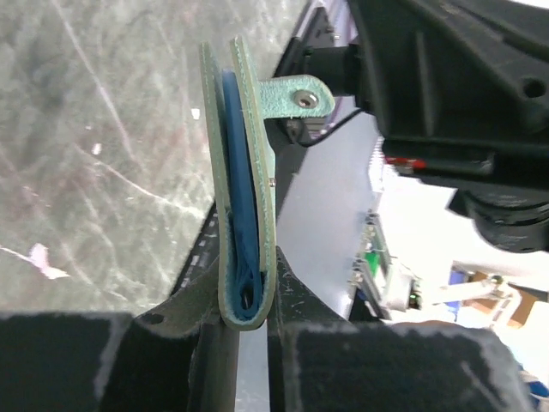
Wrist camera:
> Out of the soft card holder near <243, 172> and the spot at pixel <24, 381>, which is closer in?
the spot at pixel <24, 381>
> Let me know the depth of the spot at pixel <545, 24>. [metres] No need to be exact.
roughly 0.14 m
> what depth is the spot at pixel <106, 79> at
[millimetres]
roughly 258 mm
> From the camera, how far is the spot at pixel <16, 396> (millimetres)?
roughly 29 mm
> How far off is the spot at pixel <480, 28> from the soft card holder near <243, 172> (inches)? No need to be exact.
roughly 4 in
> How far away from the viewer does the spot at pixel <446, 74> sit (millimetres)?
roughly 152 mm
